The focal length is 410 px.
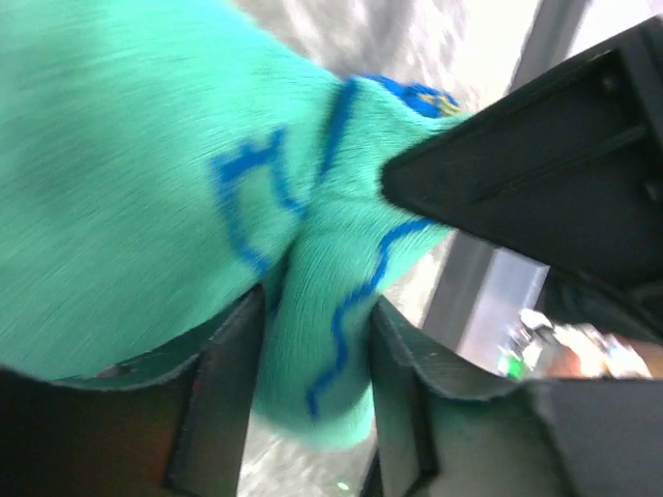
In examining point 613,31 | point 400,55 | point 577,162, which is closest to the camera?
point 577,162

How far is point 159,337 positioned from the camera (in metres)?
0.124

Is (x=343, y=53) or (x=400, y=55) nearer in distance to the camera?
(x=343, y=53)

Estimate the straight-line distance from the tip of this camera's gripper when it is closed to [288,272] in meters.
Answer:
0.013

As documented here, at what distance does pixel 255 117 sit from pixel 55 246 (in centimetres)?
6.2

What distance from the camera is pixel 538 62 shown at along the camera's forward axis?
0.324 metres

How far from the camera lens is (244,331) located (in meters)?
0.118

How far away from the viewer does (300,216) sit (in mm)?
146

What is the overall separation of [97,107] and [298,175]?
66mm

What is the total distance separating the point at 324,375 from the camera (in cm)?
14.1

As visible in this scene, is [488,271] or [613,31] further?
[613,31]

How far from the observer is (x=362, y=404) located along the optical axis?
14.7cm

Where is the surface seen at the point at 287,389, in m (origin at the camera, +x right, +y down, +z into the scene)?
(-0.015, 0.049, 0.142)

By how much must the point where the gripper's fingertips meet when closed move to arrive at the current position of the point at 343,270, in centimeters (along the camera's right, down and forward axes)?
(1.0, -1.1, -1.1)

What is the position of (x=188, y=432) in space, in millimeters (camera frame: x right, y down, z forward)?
(-26, 33, 74)

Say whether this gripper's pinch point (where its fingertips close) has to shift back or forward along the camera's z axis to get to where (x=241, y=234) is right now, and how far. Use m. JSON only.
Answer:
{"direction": "back", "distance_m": 0.019}

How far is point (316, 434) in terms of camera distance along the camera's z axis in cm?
14.3

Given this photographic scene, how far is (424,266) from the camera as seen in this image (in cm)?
28.4

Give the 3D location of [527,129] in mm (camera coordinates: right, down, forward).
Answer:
(58, -36, 118)

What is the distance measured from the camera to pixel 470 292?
0.385 metres

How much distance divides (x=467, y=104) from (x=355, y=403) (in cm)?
19.5

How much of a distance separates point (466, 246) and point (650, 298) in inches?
9.15

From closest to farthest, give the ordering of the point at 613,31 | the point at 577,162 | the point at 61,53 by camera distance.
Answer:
the point at 61,53
the point at 577,162
the point at 613,31

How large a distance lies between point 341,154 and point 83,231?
0.268 ft

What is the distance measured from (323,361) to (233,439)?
42 millimetres

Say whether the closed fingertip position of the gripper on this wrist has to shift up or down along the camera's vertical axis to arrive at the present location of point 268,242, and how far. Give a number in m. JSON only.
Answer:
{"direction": "up", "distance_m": 0.021}

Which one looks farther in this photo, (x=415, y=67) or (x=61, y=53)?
(x=415, y=67)
